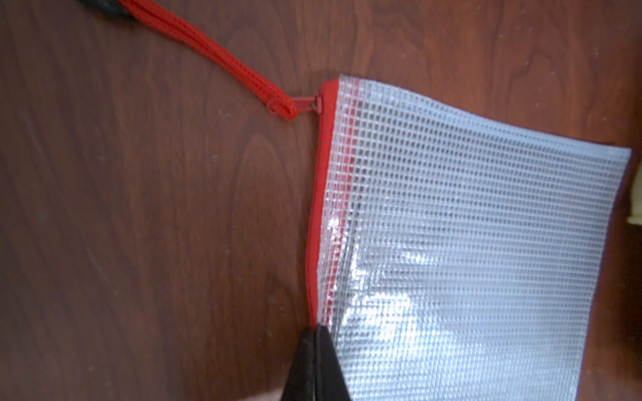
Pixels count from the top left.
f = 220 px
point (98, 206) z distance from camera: 7.9 cm
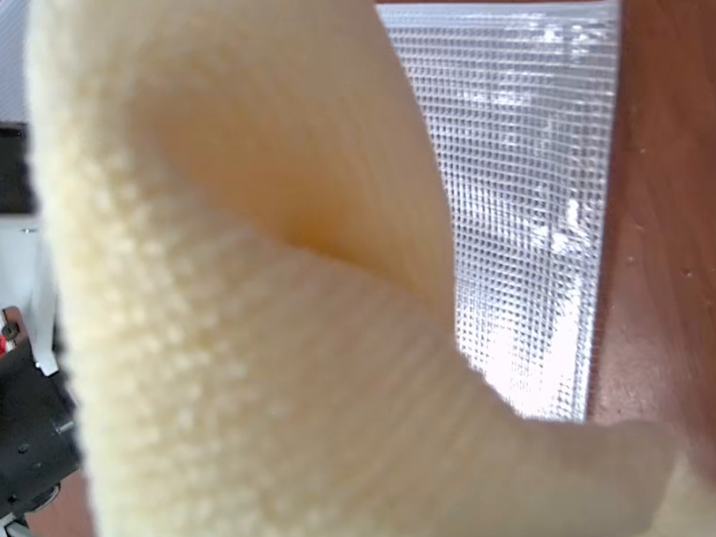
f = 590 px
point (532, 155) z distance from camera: 20.3 cm
